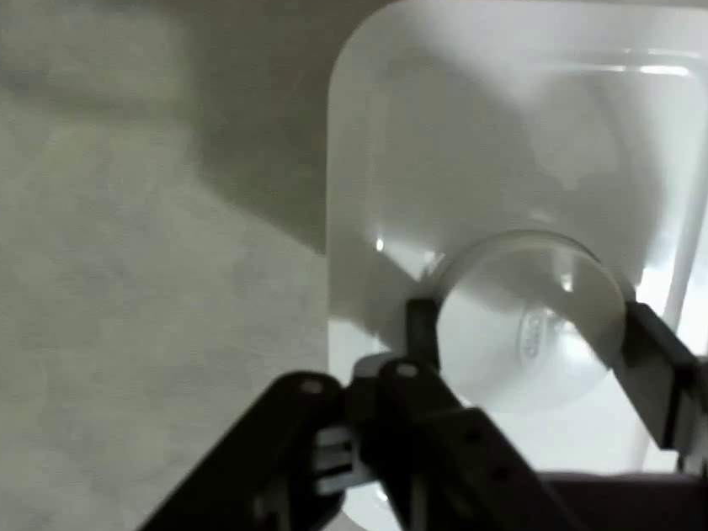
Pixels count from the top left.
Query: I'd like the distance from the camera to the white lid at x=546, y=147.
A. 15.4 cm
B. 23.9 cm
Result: A. 15.4 cm
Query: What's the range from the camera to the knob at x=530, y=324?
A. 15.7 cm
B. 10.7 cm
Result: A. 15.7 cm
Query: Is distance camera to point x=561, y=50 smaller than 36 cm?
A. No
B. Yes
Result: B. Yes
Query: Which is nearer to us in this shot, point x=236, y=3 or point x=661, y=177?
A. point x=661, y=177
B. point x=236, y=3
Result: A. point x=661, y=177
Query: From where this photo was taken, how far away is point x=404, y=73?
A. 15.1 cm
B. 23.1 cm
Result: A. 15.1 cm
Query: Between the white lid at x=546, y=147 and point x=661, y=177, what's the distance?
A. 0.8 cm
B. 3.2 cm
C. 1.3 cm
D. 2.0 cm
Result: B. 3.2 cm
